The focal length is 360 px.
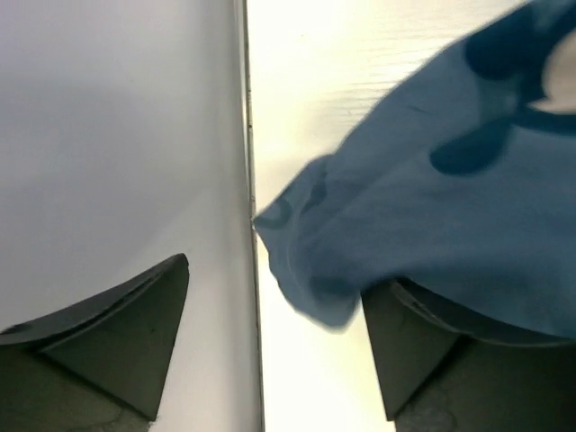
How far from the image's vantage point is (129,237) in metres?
0.219

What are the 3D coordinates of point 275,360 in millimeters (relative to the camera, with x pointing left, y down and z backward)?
(10, 137, -344)

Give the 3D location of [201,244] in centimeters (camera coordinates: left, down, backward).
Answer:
(6.9, 2.0, -28.7)

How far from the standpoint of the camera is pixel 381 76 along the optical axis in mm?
240

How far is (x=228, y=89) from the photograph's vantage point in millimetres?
286

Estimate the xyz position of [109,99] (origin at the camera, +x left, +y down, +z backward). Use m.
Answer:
(0.098, -0.067, -0.194)

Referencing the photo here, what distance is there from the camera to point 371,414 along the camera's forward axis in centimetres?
31.7

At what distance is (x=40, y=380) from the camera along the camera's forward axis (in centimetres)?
6.0

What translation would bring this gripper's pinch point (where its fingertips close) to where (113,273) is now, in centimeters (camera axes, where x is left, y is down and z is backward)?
(9.8, 1.5, -6.1)

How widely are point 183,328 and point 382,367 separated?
0.204m

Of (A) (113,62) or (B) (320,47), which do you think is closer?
(A) (113,62)

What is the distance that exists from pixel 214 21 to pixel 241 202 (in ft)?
0.475

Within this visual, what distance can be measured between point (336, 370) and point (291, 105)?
23.3 centimetres

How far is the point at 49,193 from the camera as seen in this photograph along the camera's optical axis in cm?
16.9

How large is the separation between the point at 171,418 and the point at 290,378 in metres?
0.115

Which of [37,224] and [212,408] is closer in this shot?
[37,224]

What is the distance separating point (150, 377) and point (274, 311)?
0.226 m

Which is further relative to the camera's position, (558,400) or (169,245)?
(169,245)

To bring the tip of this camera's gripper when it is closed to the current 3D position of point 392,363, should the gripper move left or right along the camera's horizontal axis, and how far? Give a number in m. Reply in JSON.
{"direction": "right", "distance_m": 0.036}

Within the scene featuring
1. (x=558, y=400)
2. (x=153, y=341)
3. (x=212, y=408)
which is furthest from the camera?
(x=212, y=408)

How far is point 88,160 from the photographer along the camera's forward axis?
0.187 metres

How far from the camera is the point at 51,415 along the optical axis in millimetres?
66

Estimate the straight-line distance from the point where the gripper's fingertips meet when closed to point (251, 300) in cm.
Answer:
20.1

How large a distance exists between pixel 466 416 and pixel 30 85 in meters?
0.199

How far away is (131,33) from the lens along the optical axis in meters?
0.203

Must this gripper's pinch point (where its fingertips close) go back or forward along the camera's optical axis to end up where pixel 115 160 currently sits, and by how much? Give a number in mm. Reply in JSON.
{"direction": "forward", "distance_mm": 54}

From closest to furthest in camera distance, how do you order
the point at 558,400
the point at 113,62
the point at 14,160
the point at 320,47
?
the point at 558,400 < the point at 14,160 < the point at 113,62 < the point at 320,47
